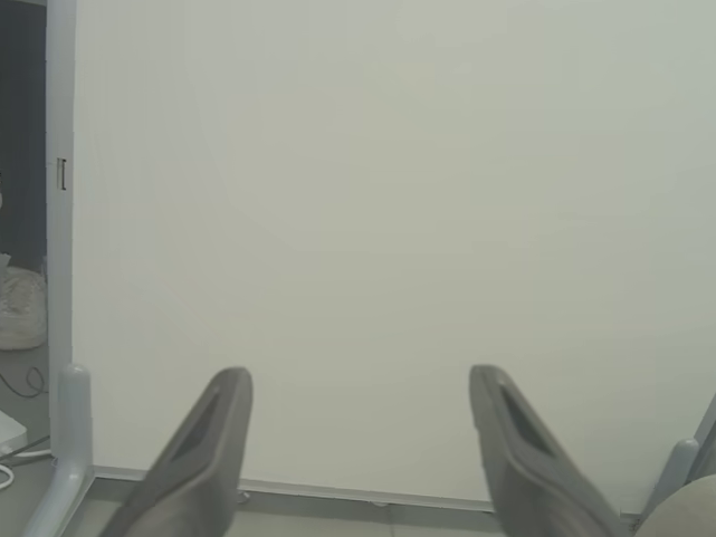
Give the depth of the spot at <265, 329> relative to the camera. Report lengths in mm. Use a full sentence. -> Along the camera's viewing axis, the spot at <265, 329> is 703 mm out.
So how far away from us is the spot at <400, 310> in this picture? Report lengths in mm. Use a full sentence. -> The camera is separated from the spot at <400, 310> by 714 mm.
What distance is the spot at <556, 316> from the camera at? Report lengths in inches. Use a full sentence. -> In camera coordinates, the spot at <556, 316> has a depth of 29.1 in.
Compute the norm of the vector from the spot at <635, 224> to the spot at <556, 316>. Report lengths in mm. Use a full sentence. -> The direct distance between the spot at <635, 224> and the spot at <556, 316> works out to 155 mm.
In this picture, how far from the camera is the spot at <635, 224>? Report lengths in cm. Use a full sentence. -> Relative to the camera, the spot at <635, 224> sits at a depth of 70.4 cm.
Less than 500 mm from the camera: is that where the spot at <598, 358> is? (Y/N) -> N
